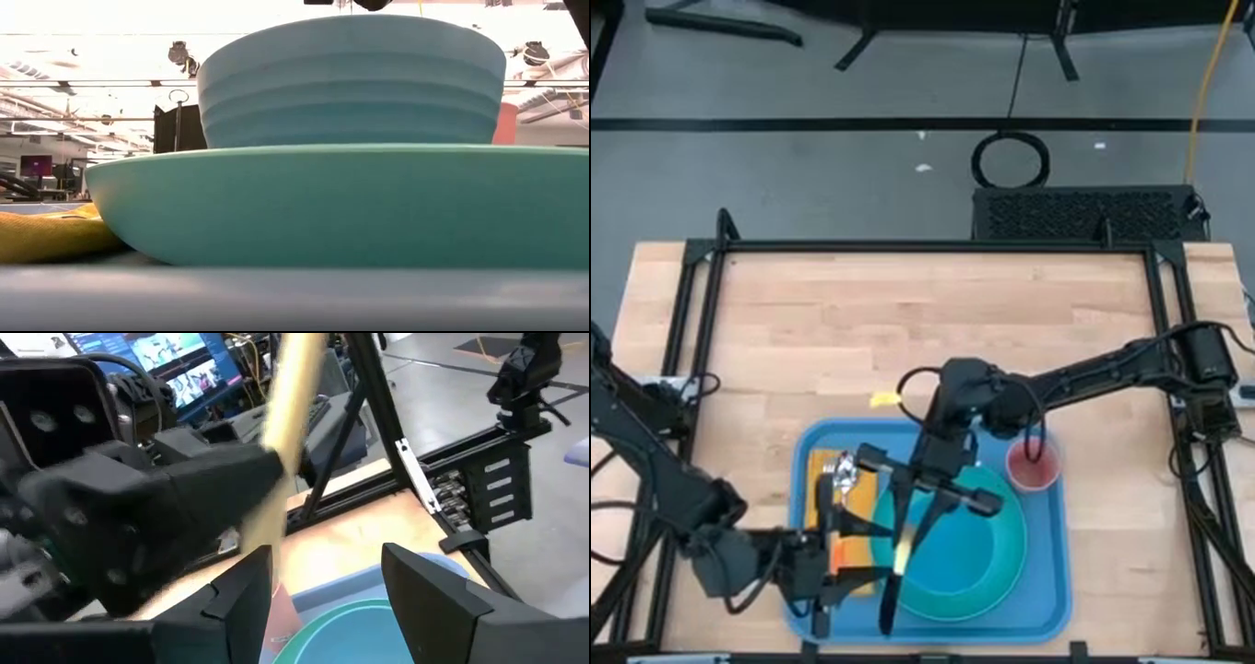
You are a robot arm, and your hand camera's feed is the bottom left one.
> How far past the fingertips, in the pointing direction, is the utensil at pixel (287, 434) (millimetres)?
19
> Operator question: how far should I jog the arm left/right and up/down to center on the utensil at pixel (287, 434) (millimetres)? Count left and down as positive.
14, -41
